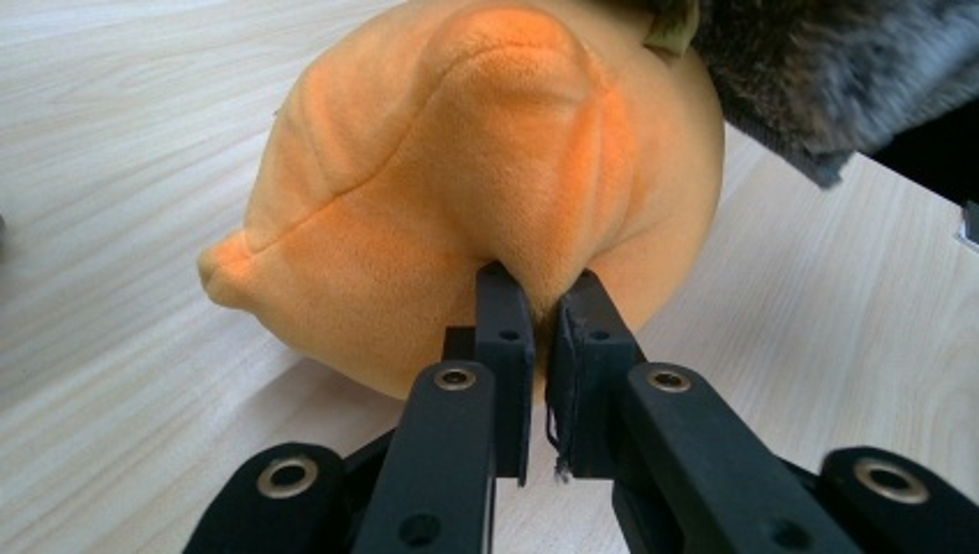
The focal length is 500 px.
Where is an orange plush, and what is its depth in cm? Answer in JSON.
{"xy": [495, 135], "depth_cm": 8.3}
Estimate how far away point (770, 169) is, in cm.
30.0
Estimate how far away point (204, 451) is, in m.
0.140
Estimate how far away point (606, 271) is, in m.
0.110
